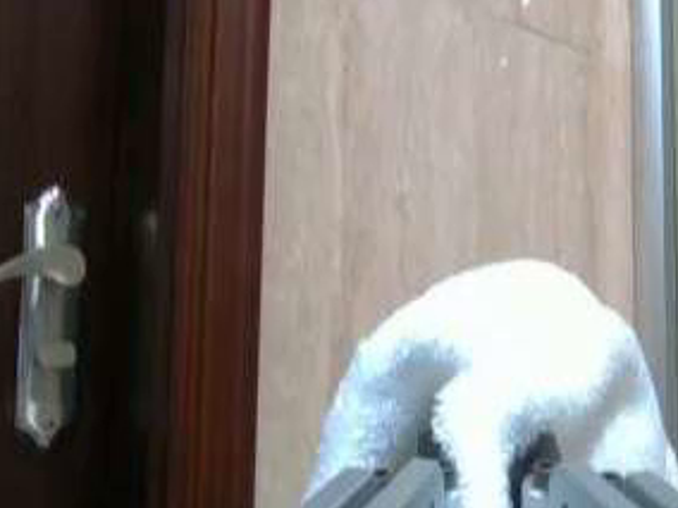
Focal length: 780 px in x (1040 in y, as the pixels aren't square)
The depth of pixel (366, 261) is 0.674 m.
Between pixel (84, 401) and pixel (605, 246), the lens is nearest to pixel (84, 401).
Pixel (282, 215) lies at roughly 0.633 m from the camera.
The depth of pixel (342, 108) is 0.668 m.
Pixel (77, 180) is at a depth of 0.649 m.
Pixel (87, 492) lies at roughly 0.639 m from the camera.
